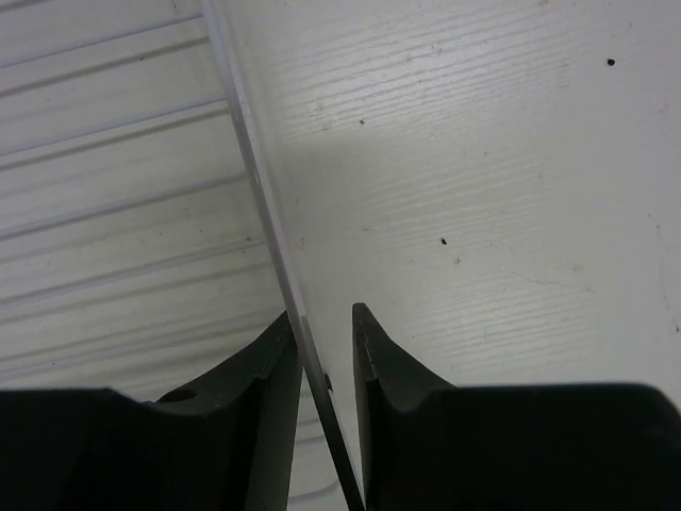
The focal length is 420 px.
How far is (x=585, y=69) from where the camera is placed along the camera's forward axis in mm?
182

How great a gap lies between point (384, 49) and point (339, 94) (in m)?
0.026

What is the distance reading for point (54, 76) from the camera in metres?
0.178

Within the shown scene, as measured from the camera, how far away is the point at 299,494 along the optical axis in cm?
23.8

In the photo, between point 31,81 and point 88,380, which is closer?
point 31,81

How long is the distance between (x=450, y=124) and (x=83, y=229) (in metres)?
0.176

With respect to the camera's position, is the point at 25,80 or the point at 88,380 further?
the point at 88,380

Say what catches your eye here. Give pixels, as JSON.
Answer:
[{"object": "rim wire", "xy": [256, 160]}]

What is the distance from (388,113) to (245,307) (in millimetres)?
114

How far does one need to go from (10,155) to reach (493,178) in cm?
21.9

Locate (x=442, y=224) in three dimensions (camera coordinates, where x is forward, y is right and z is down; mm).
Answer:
(199, 47, -16)

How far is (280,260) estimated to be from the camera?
7.94 inches

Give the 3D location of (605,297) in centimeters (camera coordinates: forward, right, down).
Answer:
(21.0, 13.3, 2.0)

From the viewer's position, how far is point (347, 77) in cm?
18.1

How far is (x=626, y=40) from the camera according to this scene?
18.0cm

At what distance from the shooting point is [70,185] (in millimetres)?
190

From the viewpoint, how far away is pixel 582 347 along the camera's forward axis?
0.713 feet
